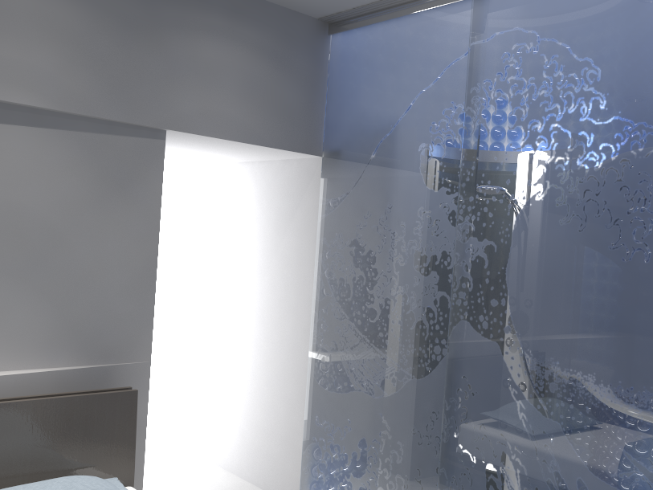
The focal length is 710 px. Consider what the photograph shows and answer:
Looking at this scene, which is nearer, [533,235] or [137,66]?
[533,235]

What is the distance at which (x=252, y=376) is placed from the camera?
4.45 meters

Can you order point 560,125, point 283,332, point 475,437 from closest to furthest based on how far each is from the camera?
point 560,125 → point 475,437 → point 283,332

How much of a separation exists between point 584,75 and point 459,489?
1825 mm

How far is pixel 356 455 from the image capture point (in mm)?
3664

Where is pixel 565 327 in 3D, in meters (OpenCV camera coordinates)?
(0.93, 0.32, 2.75)

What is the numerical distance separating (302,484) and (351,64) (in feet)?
7.66

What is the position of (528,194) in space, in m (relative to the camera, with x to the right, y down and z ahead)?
(0.83, -0.21, 2.91)

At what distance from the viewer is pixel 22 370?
9.97 feet

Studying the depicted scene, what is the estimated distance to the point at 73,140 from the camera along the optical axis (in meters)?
3.14

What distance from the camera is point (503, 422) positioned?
2.95m

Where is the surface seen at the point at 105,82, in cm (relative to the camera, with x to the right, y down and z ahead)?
(-97, -71, 317)

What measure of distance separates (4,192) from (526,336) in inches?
87.2

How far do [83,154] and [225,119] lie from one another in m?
0.74

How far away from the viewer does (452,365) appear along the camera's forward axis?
3.17 meters

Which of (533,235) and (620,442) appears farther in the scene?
(533,235)

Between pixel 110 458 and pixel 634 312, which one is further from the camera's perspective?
pixel 110 458

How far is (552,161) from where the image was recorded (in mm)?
2830

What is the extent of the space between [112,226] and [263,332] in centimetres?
141

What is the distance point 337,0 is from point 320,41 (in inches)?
15.0

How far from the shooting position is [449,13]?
3.32 meters

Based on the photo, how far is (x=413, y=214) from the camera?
11.3 ft

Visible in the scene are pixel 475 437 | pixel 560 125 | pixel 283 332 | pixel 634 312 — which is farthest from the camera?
pixel 283 332
